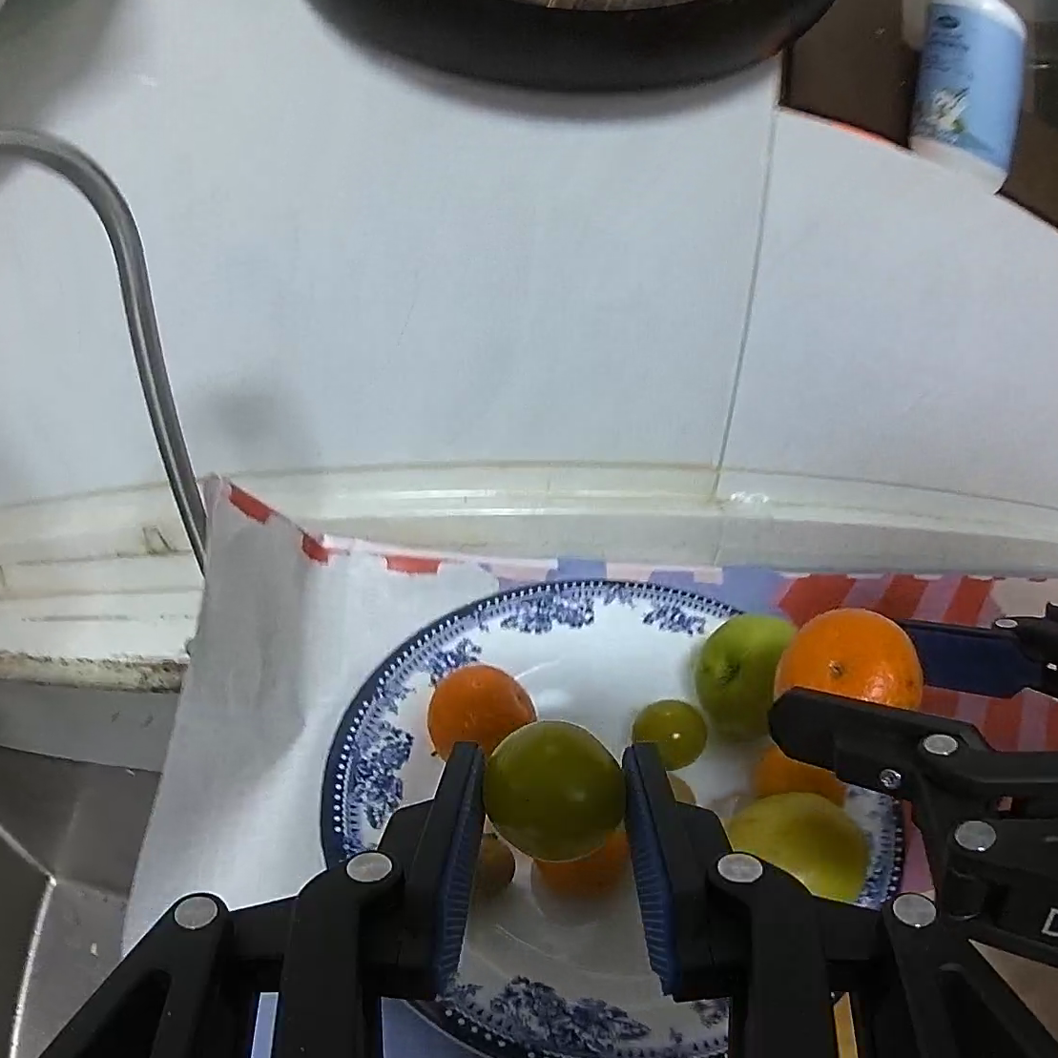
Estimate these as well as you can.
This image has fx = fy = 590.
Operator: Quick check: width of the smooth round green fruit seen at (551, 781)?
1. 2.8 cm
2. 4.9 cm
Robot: 1
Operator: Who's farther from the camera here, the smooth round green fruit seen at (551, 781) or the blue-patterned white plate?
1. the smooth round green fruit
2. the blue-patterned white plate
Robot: 2
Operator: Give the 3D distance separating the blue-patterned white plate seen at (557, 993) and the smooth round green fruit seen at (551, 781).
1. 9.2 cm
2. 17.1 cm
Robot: 1
